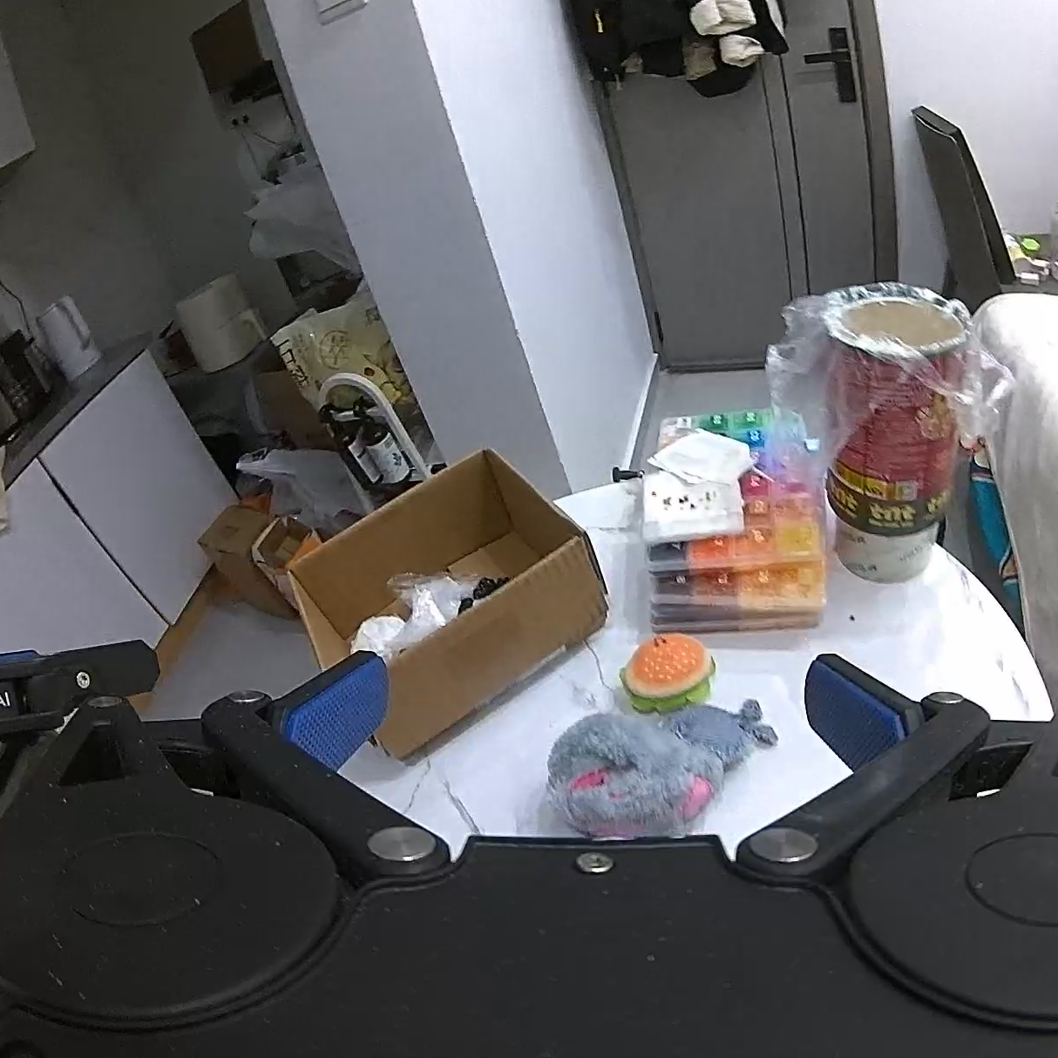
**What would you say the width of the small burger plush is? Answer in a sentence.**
It's about 0.062 meters across.

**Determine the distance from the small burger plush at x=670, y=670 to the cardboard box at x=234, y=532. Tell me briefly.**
Around 1.461 meters.

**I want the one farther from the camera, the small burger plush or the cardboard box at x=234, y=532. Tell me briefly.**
the cardboard box

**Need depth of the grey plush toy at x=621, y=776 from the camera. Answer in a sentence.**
I'd say 0.340 meters.

